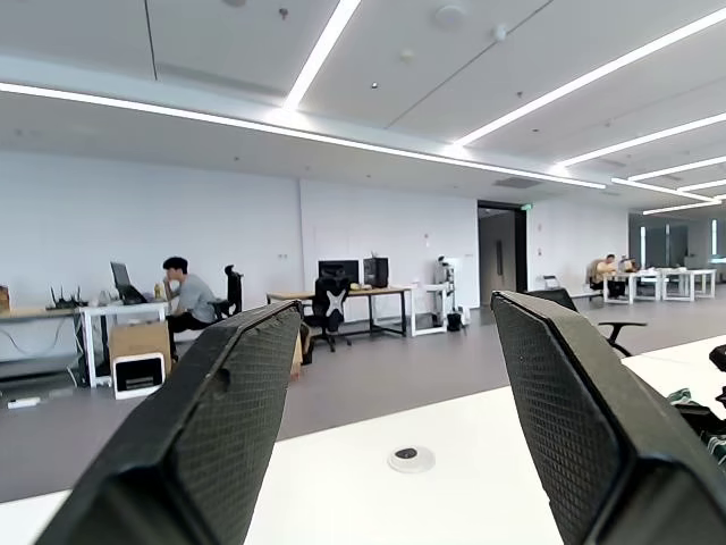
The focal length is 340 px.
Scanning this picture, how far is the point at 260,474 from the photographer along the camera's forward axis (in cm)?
7.7

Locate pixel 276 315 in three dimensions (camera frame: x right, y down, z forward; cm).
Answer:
(-2.5, 0.6, 8.7)

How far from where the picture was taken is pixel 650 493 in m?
0.049

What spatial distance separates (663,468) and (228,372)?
0.070m

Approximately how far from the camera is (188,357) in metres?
0.067

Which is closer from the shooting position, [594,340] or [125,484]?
[125,484]

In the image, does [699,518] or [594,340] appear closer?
[699,518]

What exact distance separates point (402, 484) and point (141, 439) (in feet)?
1.485

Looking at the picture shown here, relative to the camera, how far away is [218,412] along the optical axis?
61mm

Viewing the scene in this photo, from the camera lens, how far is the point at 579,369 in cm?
6.1

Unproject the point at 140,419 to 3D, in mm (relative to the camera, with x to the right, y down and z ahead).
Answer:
(-38, 20, 55)

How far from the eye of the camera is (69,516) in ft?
0.144

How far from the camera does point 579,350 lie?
6.4cm

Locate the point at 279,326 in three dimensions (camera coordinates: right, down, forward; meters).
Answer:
(-0.025, 0.009, 0.087)

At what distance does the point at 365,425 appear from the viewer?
1.931 feet

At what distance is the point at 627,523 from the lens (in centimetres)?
5.2

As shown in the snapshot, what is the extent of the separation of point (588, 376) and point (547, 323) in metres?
0.015

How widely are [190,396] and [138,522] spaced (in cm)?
1.8
